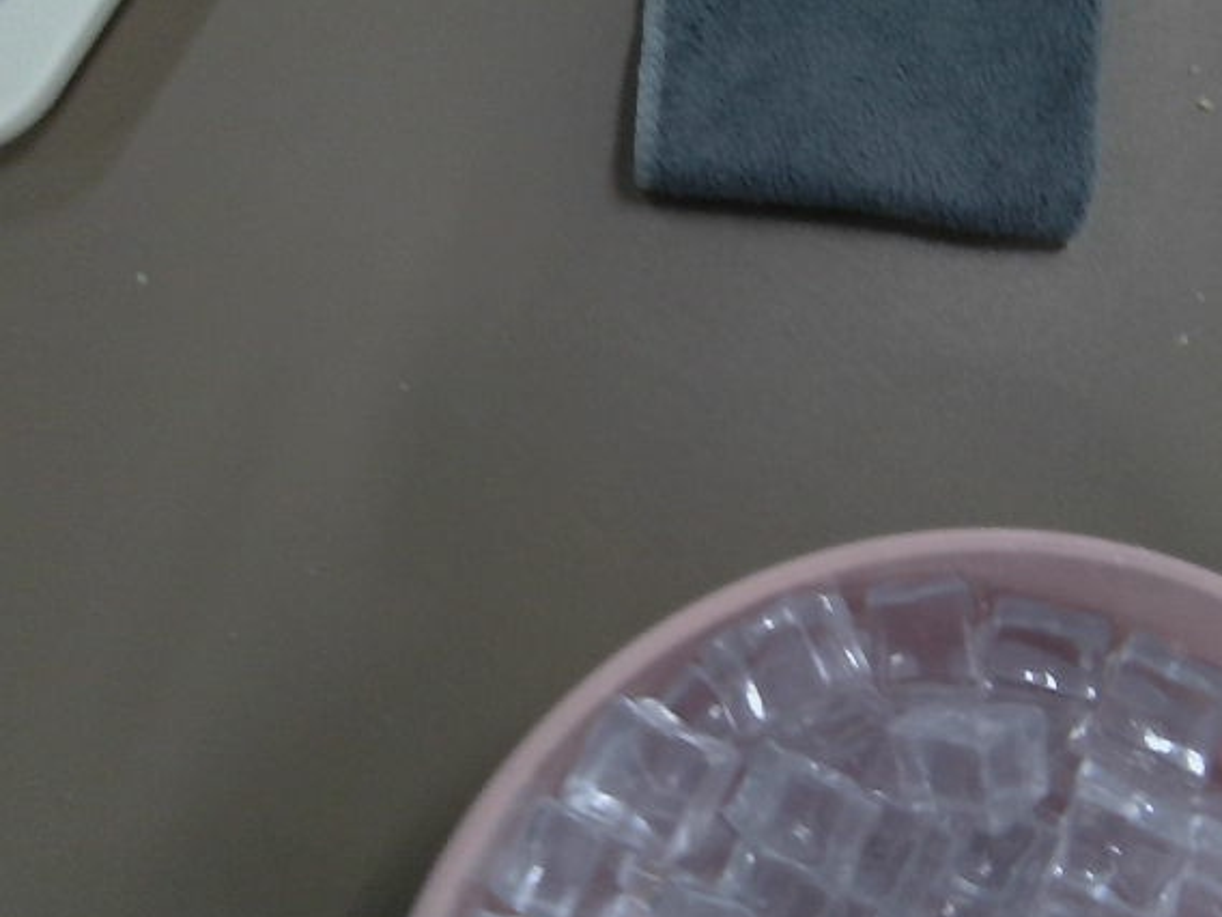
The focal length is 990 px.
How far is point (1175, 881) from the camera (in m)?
0.19
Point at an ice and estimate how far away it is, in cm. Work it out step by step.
Pixel: (652, 778)
Opposite edges: (620, 828), (681, 724)
Span in the image = √((681 − 620)² + (828 − 724)²) = 121 px
Real span ≈ 2.3 cm
Distance = focal length × real span / span in the image = 990 × 2.3 / 121 = 18.8 cm
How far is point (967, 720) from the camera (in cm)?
19.7
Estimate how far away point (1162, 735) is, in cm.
19.4
